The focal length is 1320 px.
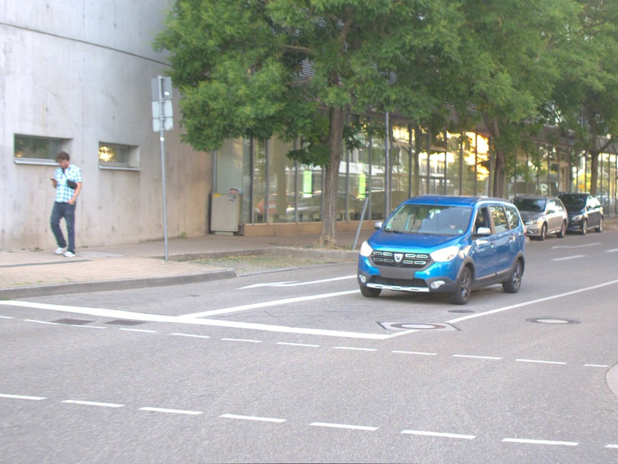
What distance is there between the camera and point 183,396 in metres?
11.2

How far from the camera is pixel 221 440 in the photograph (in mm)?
9090

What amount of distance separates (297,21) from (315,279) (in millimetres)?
5098

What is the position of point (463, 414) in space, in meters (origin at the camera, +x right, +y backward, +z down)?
(1.23, -10.53, 1.44)

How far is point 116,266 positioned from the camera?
23.9 meters

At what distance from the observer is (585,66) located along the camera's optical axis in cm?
3837

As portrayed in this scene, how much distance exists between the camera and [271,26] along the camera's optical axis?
28608 mm

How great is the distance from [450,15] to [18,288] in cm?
1075

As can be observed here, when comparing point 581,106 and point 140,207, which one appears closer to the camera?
point 140,207

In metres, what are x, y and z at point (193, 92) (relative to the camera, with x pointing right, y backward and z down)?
(-2.54, -29.01, -3.03)

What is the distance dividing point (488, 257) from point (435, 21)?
7.49 metres

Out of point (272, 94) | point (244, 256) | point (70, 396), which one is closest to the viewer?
point (70, 396)

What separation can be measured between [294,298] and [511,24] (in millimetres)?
9274

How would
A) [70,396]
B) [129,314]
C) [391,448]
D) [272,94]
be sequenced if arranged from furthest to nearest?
[272,94]
[129,314]
[70,396]
[391,448]

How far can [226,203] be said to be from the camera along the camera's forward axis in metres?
35.6

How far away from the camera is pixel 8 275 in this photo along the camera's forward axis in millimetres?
21117

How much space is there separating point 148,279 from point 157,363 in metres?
9.10

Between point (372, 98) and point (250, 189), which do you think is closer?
point (372, 98)

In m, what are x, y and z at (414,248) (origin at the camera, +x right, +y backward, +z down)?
(1.64, -20.53, 0.25)

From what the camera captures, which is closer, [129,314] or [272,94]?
[129,314]

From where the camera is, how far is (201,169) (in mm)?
33206

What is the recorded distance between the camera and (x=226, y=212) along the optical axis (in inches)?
1402

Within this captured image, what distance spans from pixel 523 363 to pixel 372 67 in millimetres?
13618
